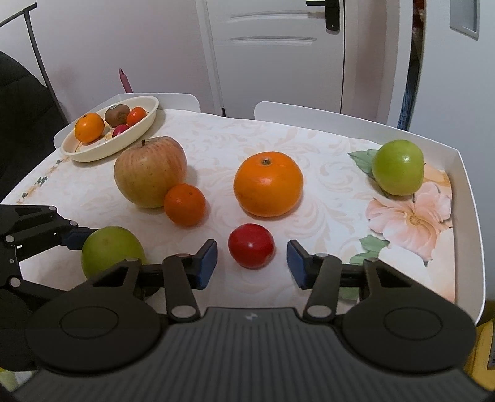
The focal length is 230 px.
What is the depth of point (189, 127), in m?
0.33
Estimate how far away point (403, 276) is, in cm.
6.8
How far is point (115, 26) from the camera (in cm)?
67.6
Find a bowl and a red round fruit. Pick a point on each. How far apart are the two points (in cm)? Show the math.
Bowl: at (107, 145), depth ≈ 27.4 cm
Red round fruit: at (251, 245), depth ≈ 14.9 cm
Offset in the image plane ≈ 22.2 cm
Depth offset = 27.4 − 14.9 = 12.5 cm
Distance = √(offset in the image plane² + depth offset²) = √(22.2² + 12.5²) = 25.5 cm
